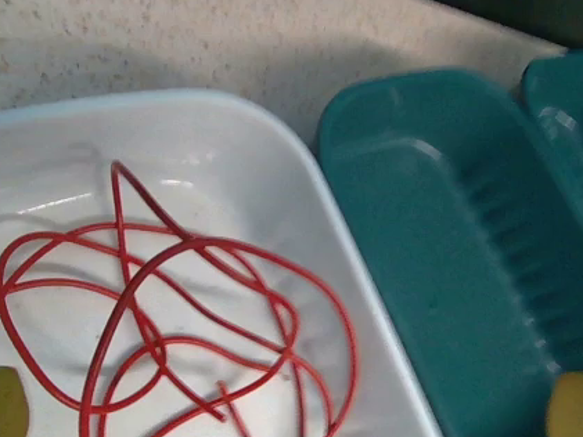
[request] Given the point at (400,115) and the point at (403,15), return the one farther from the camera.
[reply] the point at (403,15)
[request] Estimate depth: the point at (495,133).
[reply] 339 millimeters
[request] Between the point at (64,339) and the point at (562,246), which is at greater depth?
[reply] the point at (562,246)
